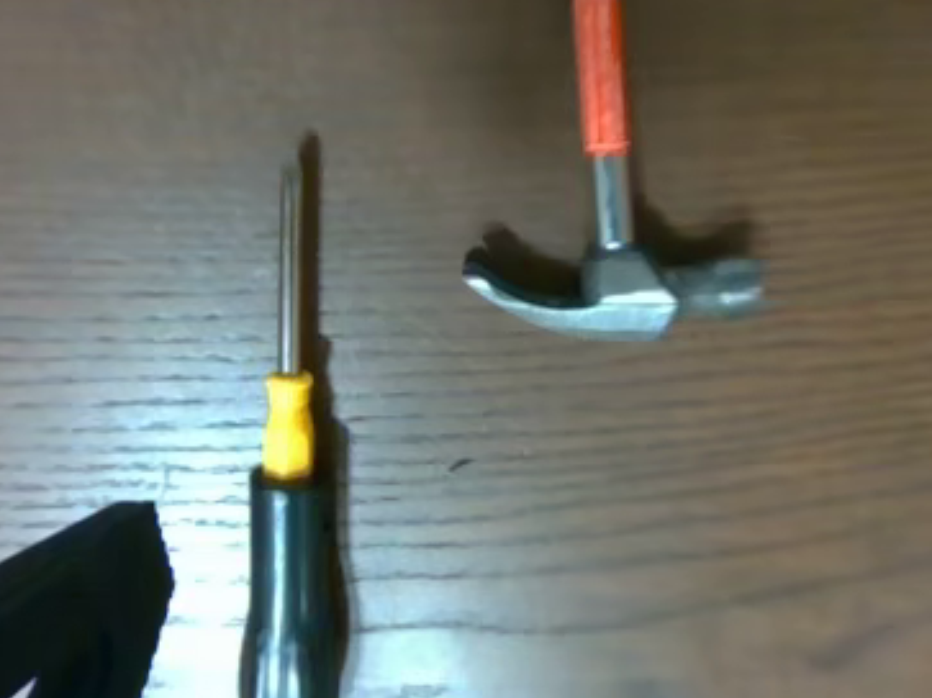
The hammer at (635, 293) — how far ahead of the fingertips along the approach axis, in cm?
9.4 cm or so.
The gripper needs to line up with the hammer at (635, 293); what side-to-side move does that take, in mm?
Just about 17 mm right.
